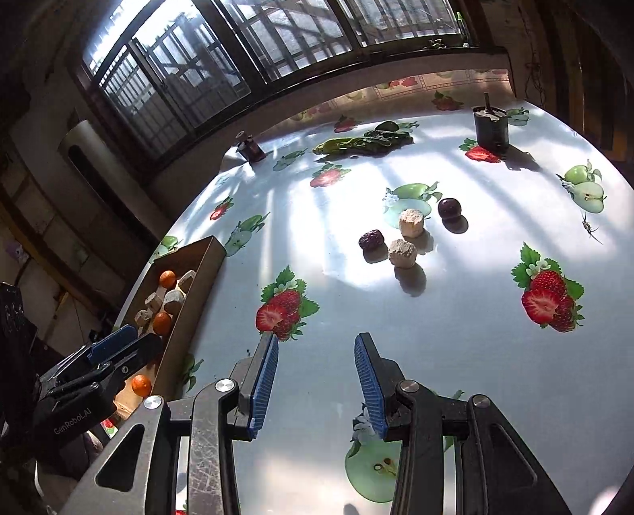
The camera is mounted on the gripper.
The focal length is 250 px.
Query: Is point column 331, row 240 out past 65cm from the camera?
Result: No.
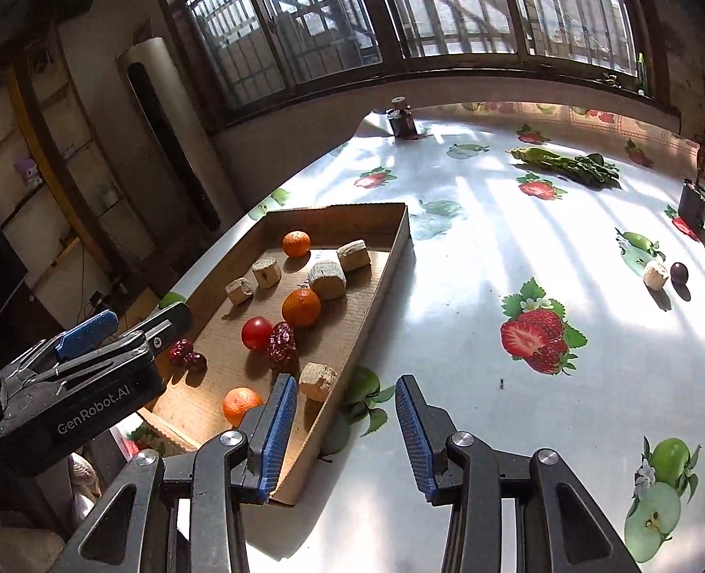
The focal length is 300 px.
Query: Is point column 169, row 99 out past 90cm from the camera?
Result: Yes.
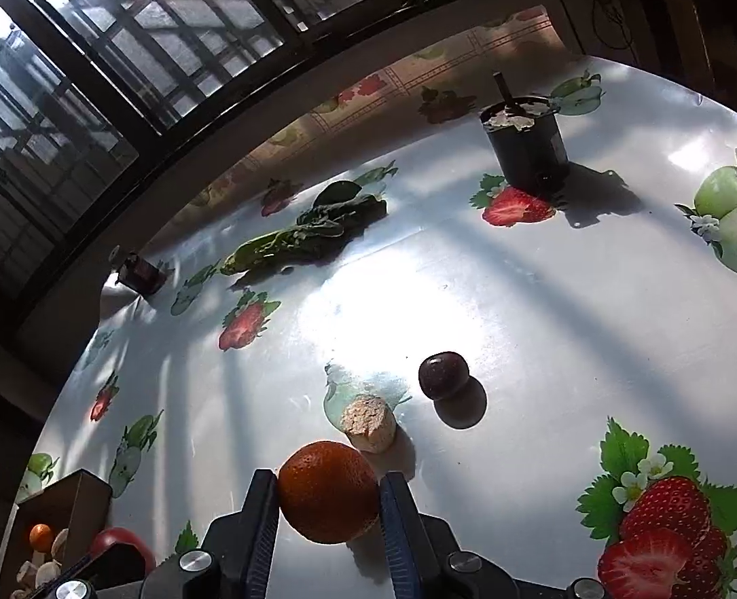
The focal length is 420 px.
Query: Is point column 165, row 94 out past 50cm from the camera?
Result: Yes.
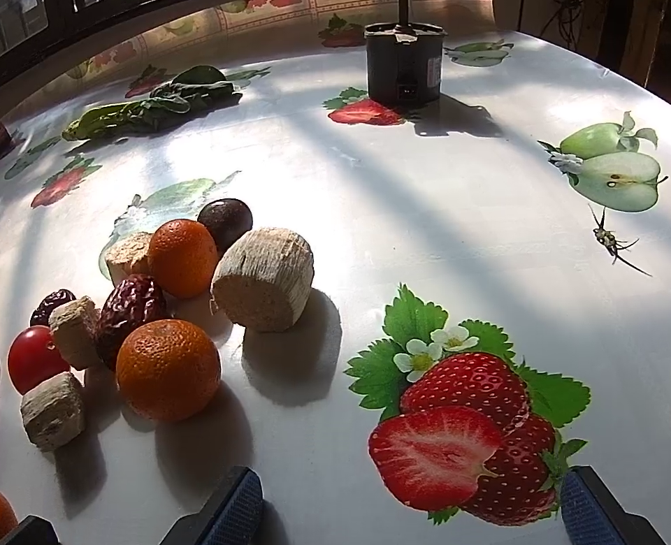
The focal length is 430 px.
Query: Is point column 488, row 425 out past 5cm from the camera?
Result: Yes.
